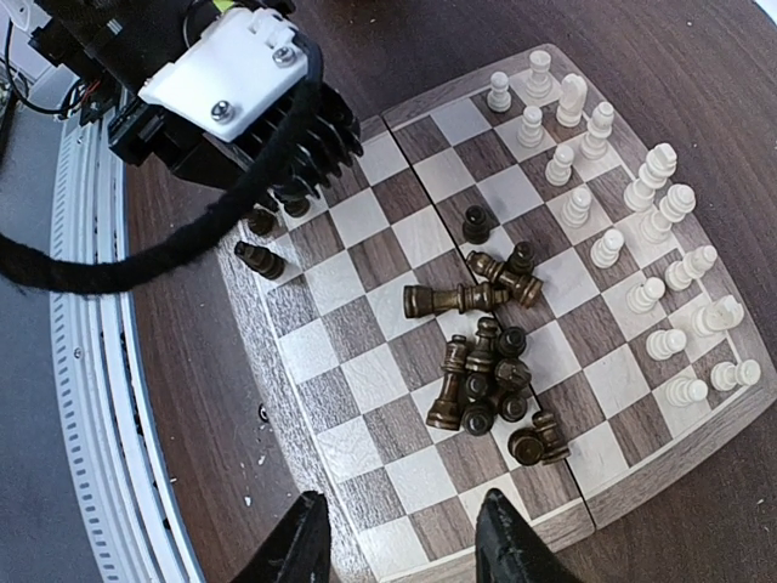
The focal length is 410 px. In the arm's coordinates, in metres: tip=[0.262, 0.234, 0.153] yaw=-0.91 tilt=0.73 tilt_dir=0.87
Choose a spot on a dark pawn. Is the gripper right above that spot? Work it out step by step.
Dark pawn: pixel (257, 258)
Going straight down, the gripper lands at: (441, 457)
Offset right in the image: about -0.096 m
Offset up in the image: about 0.108 m
Image right, in the arm's axes = (cos(yaw), sin(yaw)) = (cos(-0.91), sin(-0.91)) = (0.614, -0.790)
Image up, in the arm's axes = (-sin(yaw), cos(yaw)) = (0.790, 0.614)
Move = offset right * image right + offset up * image up = -0.096 * (0.614, -0.790) + 0.108 * (0.790, 0.614) = (0.026, 0.142) m
Goal = tip + move = (0.262, 0.234) + (0.026, 0.142) = (0.288, 0.376) m
Length of the move = sqrt(0.026^2 + 0.142^2) = 0.144 m
Lined up (within 0.02 m)? 0.144 >= 0.02, so no
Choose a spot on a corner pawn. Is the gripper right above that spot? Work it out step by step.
Corner pawn: pixel (498, 100)
Going straight down, the gripper lands at: (441, 457)
Offset right in the image: about 0.048 m
Offset up in the image: about 0.210 m
Image right, in the arm's axes = (cos(yaw), sin(yaw)) = (cos(-0.91), sin(-0.91)) = (0.614, -0.790)
Image up, in the arm's axes = (-sin(yaw), cos(yaw)) = (0.790, 0.614)
Move = offset right * image right + offset up * image up = 0.048 * (0.614, -0.790) + 0.210 * (0.790, 0.614) = (0.195, 0.091) m
Goal = tip + move = (0.262, 0.234) + (0.195, 0.091) = (0.457, 0.325) m
Length of the move = sqrt(0.195^2 + 0.091^2) = 0.215 m
Lined up (within 0.02 m)? 0.215 >= 0.02, so no
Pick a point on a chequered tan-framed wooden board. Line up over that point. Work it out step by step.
Chequered tan-framed wooden board: pixel (349, 375)
Going straight down, the gripper lands at: (441, 457)
Offset right in the image: about -0.051 m
Offset up in the image: about 0.046 m
Image right, in the arm's axes = (cos(yaw), sin(yaw)) = (cos(-0.91), sin(-0.91)) = (0.614, -0.790)
Image up, in the arm's axes = (-sin(yaw), cos(yaw)) = (0.790, 0.614)
Move = offset right * image right + offset up * image up = -0.051 * (0.614, -0.790) + 0.046 * (0.790, 0.614) = (0.005, 0.069) m
Goal = tip + move = (0.262, 0.234) + (0.005, 0.069) = (0.267, 0.303) m
Length of the move = sqrt(0.005^2 + 0.069^2) = 0.069 m
Lined up before the move (within 0.02 m)? 0.069 >= 0.02, so no
